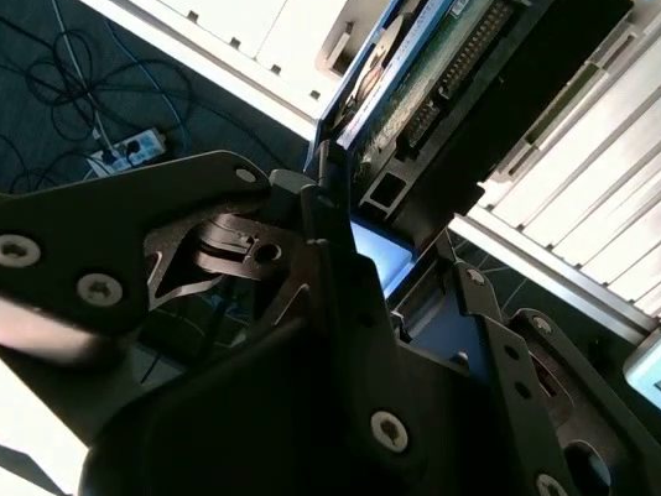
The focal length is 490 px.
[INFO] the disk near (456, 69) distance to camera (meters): 0.12
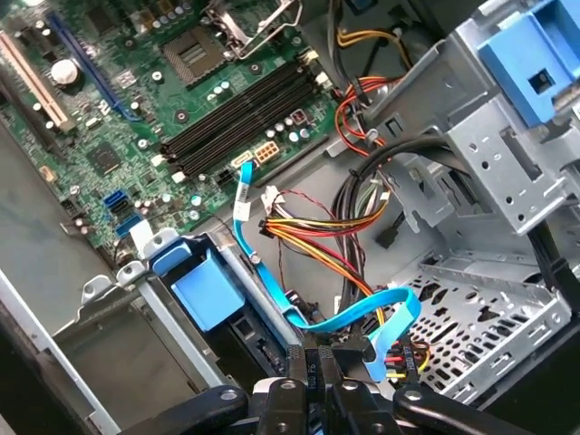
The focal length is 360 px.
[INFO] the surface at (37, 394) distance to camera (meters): 0.14
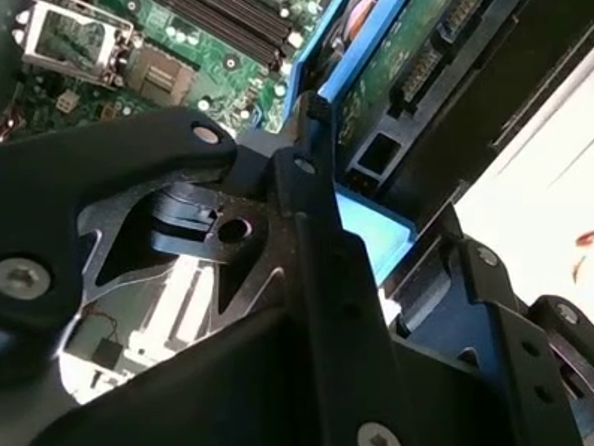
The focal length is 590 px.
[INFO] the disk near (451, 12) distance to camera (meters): 0.11
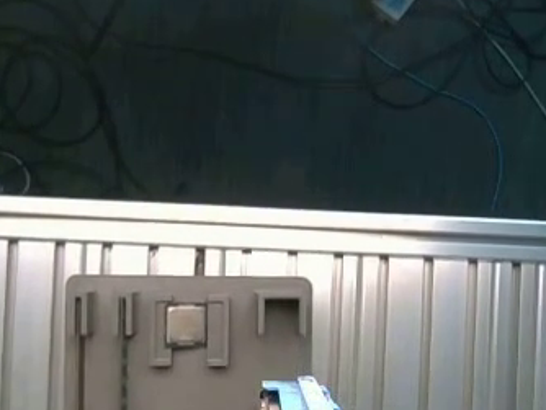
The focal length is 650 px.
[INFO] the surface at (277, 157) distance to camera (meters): 1.42
